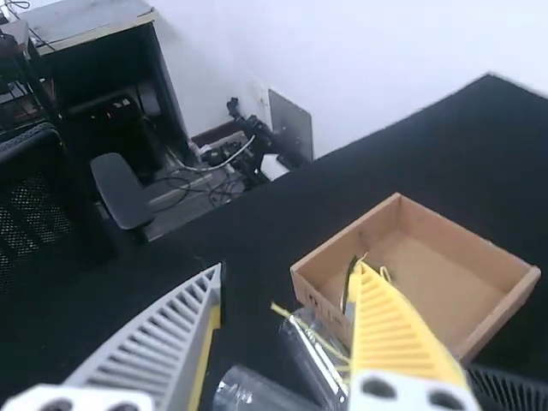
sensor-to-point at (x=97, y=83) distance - 161 cm
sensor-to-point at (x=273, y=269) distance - 45 cm
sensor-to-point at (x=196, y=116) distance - 189 cm
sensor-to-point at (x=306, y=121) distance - 134 cm
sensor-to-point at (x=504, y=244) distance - 44 cm
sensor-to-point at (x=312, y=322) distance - 39 cm
